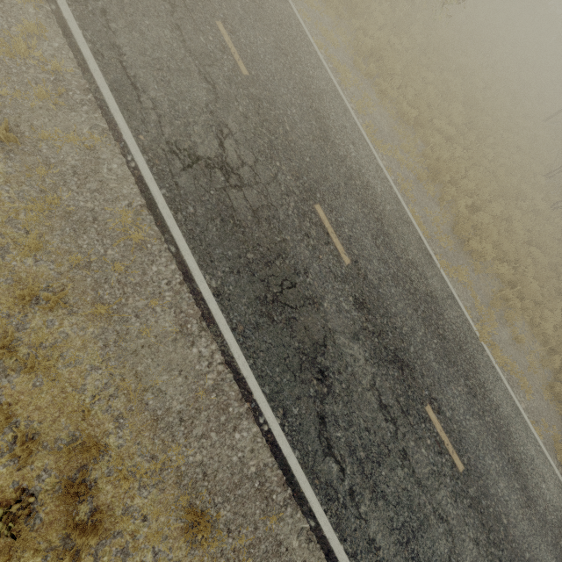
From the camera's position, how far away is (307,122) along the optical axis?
8242mm

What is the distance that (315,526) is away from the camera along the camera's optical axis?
17.3 feet

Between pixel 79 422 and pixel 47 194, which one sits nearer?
pixel 79 422

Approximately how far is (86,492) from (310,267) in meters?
5.57

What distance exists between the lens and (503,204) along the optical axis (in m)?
12.6

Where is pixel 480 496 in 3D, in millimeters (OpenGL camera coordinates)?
(4971, -5364, -6992)

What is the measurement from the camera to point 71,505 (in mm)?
3762

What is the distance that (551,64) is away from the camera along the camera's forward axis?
2448 centimetres

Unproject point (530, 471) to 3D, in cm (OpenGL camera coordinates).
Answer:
(724, -554, -815)

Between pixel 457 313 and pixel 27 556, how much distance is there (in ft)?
34.9

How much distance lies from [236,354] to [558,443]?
1147cm

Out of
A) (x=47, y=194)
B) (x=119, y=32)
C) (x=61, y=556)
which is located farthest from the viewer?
(x=119, y=32)

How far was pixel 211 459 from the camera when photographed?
495 cm

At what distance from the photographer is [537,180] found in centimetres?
1513

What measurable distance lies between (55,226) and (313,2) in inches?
495

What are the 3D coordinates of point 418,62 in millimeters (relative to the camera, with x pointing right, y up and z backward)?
(6572, 10435, -13438)

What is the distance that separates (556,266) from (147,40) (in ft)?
60.9

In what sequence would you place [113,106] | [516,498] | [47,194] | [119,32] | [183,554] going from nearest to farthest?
[183,554], [47,194], [113,106], [119,32], [516,498]

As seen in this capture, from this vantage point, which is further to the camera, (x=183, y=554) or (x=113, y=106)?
(x=113, y=106)

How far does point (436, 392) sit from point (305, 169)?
6.88 meters

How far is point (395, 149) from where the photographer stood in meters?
10.3

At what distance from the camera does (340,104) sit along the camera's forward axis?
9344 millimetres

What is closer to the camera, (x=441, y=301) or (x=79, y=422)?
(x=79, y=422)
